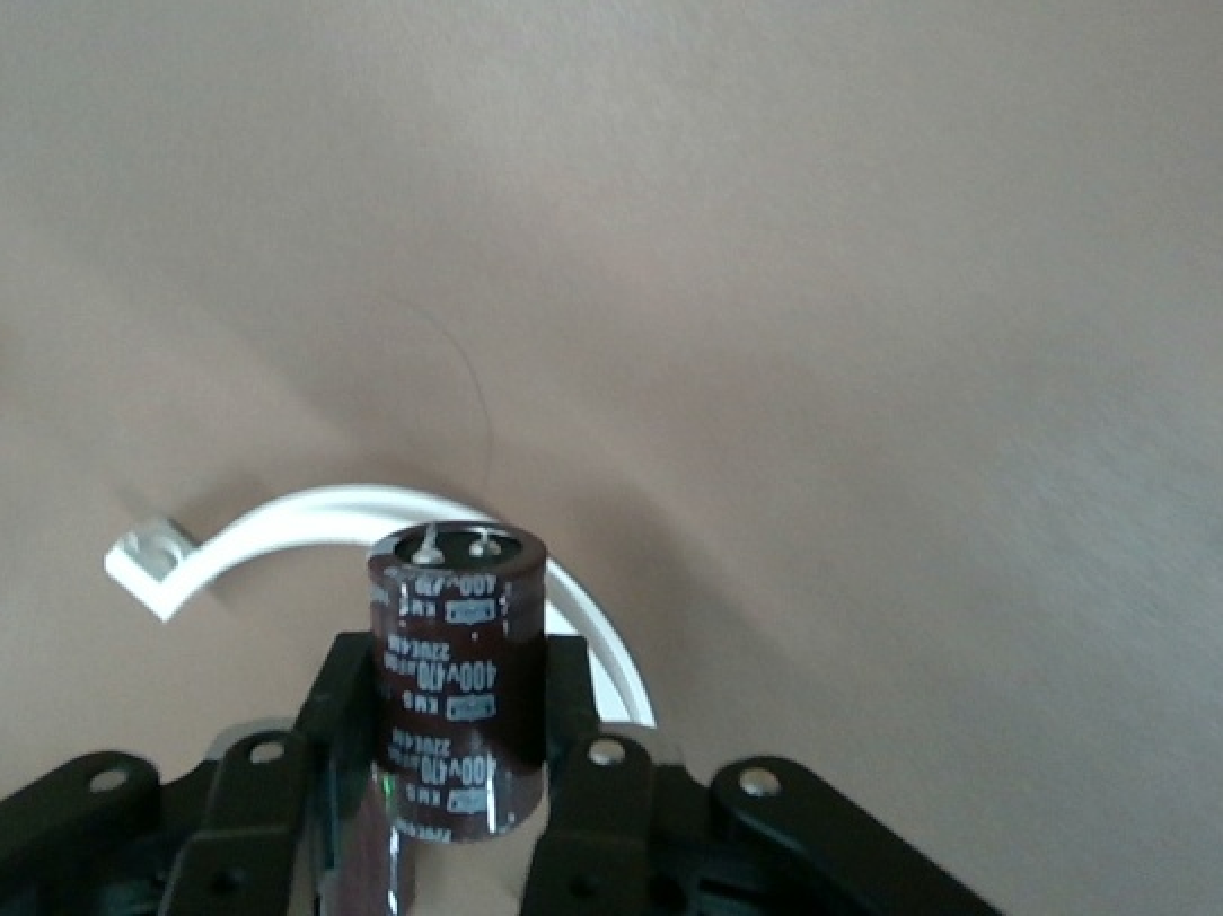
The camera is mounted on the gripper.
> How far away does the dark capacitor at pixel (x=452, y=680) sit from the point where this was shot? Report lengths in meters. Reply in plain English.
In this image, the depth of the dark capacitor at pixel (x=452, y=680) is roughly 0.140 m.
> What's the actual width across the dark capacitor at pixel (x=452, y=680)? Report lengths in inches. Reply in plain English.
From the image, the width of the dark capacitor at pixel (x=452, y=680) is estimated at 1.1 in.
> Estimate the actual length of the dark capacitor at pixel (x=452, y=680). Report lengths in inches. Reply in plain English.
In the real world, the longest dimension of the dark capacitor at pixel (x=452, y=680) is about 2.1 in.
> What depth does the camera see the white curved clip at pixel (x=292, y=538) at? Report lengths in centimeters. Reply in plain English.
From the lens, the white curved clip at pixel (x=292, y=538) is about 23.8 cm away.
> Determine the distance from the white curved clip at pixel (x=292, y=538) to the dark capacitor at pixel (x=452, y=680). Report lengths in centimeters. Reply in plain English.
Straight-line distance, the white curved clip at pixel (x=292, y=538) to the dark capacitor at pixel (x=452, y=680): 11.1 cm.
